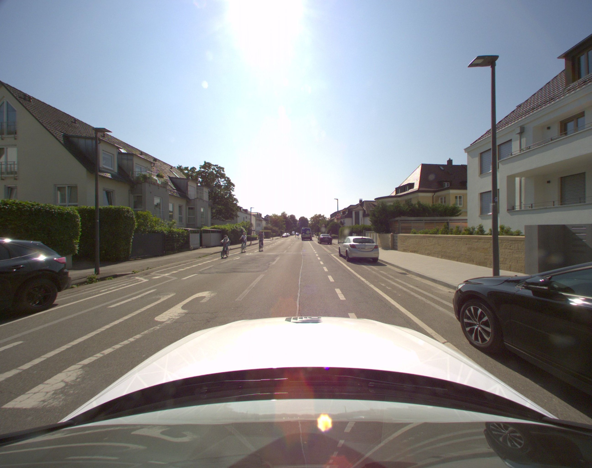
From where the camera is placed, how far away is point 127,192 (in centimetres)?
1978

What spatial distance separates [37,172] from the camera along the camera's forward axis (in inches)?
634

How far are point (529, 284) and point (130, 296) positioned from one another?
7730 mm

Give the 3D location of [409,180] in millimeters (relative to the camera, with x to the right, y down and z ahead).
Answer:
(17877, -8359, 36158)

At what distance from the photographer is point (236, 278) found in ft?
24.5

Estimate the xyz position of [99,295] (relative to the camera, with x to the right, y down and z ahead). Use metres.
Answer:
(-5.26, 1.63, 5.82)

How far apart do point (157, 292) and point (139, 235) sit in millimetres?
11171

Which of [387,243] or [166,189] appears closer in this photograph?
[387,243]

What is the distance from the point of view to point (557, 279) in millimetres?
2231

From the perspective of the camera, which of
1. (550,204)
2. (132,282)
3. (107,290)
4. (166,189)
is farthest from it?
(166,189)

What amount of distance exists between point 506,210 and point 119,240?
2245cm

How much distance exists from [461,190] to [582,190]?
19.3 m

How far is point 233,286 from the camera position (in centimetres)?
632

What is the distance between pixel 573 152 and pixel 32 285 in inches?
736

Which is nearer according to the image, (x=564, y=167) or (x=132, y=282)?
(x=132, y=282)

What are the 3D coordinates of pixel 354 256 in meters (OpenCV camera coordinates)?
(2.86, 1.25, 11.71)

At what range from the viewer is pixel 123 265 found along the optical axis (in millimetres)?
11428

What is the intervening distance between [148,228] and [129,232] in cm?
432

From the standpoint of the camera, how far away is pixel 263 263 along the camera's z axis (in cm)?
1140

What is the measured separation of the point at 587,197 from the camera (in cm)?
1070

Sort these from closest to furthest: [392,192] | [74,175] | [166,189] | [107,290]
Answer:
1. [107,290]
2. [74,175]
3. [166,189]
4. [392,192]

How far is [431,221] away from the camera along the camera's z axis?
20931mm
